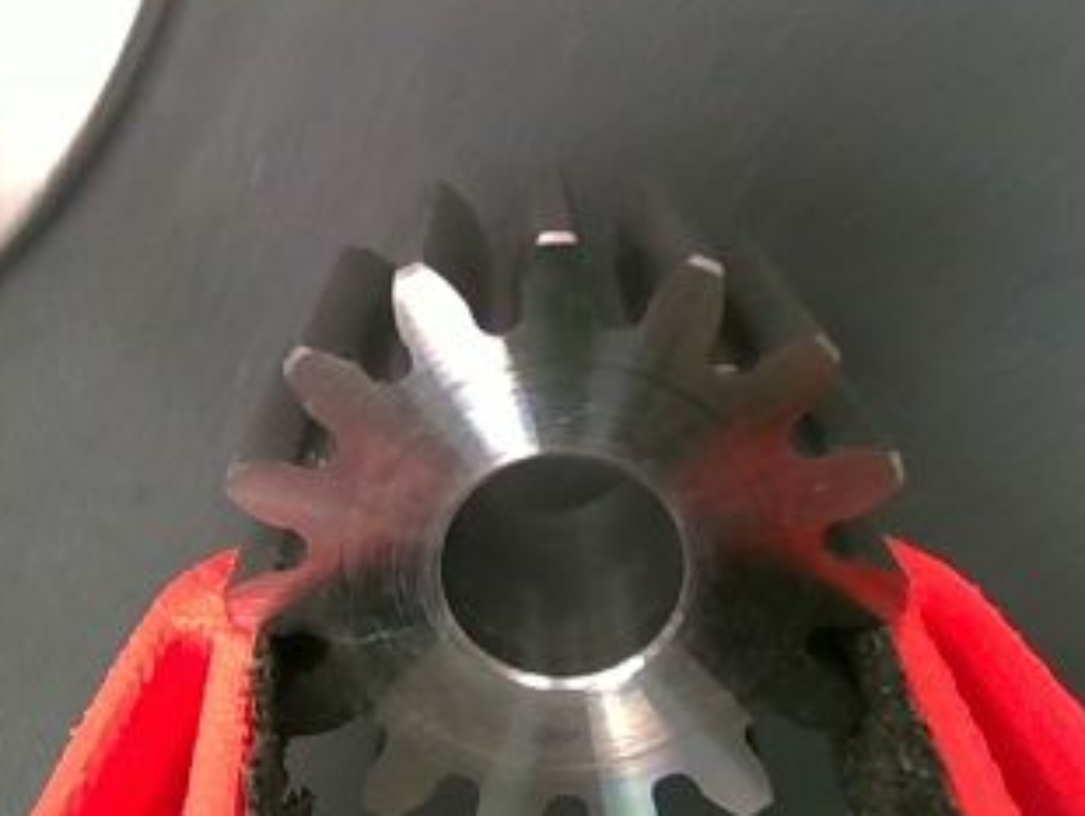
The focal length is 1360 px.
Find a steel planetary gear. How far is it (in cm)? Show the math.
Pixel: (582, 548)
Opposite edges: (290, 391), (849, 698)
Span in pixels = sqrt((849 - 290)^2 + (698 - 391)^2) = 638 px
Physical span: about 3.9 cm
Distance = focal length * physical span / span in pixels = 1360 * 3.9 / 638 = 8.3 cm
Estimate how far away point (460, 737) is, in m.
0.085
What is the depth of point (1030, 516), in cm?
12.0
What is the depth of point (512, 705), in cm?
8.4
